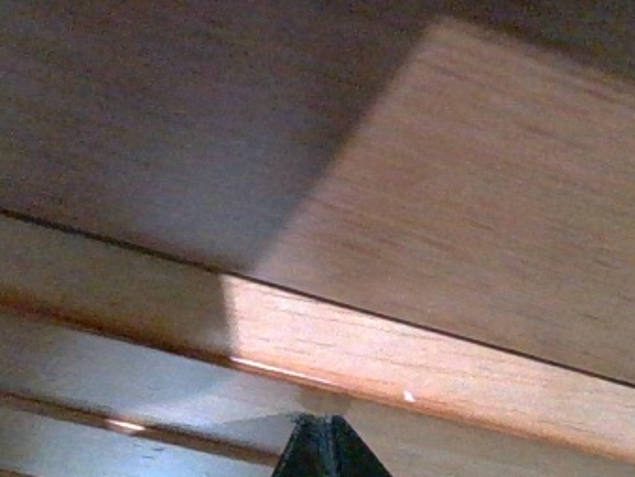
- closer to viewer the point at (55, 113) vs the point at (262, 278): the point at (55, 113)
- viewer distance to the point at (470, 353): 10.1 cm
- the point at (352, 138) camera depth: 6.5 cm
